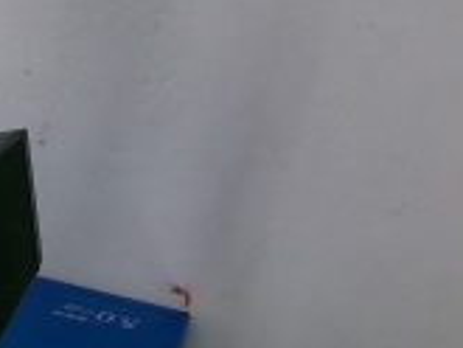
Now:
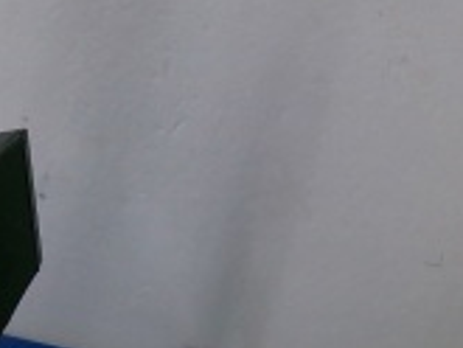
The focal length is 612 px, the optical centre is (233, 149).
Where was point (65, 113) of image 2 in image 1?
[65, 68]
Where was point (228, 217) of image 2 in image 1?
[210, 165]
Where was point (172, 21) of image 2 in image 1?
out of view
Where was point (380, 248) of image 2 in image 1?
[346, 197]
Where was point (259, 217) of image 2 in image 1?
[238, 166]
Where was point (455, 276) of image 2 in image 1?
[415, 224]
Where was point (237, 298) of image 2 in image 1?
[216, 240]
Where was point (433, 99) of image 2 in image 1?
[398, 62]
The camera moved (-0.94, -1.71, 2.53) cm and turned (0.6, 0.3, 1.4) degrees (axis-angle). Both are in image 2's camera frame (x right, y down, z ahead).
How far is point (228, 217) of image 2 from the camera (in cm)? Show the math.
In image 1: (210, 165)
Lens distortion: small
Corrected for the turn = (210, 165) rotated by (-0.6, -0.3, -1.4) degrees = (207, 172)
Shift in y = 172 - 217 = -45 px
Pixels from centre = 172 - 149 = 23 px
Depth = (focal length * move down - pixels from centre * move ahead) / shift = (612 * (-1.71) - 23 * 2.53) / (-45) = (-1046.52 - 58.19) / (-45) = -1104.71 / (-45) = 24.5 cm
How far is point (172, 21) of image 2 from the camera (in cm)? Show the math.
In image 1: out of view, so can't triangulate
Depth by eye ≈ 24.1 cm
